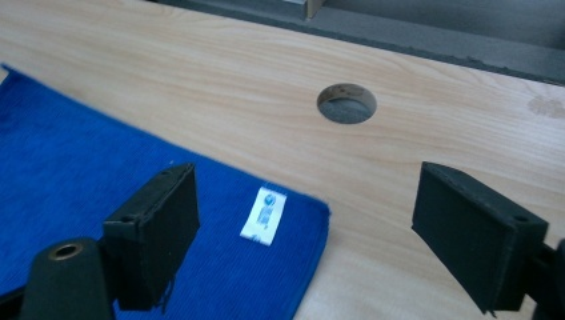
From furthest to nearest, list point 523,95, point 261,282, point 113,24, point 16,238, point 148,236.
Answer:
point 113,24 > point 523,95 > point 16,238 > point 261,282 > point 148,236

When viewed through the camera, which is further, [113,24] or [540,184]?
[113,24]

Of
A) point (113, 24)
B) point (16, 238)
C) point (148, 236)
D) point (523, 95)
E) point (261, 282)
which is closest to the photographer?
point (148, 236)

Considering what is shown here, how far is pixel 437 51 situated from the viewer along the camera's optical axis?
1179mm

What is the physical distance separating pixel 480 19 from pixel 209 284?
1.612 m

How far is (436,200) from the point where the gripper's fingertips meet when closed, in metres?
0.046

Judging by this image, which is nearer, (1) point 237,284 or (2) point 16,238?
(1) point 237,284

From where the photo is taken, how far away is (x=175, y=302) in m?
0.162

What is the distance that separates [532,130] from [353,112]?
0.131 meters

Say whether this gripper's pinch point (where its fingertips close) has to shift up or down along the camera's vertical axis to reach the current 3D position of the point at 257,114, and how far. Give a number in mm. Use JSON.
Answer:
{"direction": "up", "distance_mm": 45}

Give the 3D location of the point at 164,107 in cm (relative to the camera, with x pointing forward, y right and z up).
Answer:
(25.9, -10.5, 4.7)

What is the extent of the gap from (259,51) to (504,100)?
0.733ft

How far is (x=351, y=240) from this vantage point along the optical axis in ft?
0.579

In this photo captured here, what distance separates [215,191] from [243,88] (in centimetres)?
10.8

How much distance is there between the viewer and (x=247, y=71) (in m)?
0.281

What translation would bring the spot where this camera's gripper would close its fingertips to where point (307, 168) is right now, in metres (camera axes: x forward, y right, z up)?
(0.098, 0.009, 0.000)

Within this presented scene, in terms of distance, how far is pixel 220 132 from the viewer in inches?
9.31

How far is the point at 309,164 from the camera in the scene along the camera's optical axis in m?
0.212

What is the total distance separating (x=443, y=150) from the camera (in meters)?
0.210

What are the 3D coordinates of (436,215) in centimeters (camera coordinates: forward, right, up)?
(8.6, 4.6, -1.7)

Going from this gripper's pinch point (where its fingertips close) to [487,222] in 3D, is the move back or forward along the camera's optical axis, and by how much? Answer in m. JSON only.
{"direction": "back", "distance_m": 0.045}

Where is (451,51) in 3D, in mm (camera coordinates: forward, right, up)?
(1172, 689, 441)

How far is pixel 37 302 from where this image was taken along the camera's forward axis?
47mm

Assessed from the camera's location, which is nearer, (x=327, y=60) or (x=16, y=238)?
(x=16, y=238)

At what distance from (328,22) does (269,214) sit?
1.389 meters

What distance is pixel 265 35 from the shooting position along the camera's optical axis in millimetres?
315

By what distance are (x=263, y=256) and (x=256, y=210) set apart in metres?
0.031
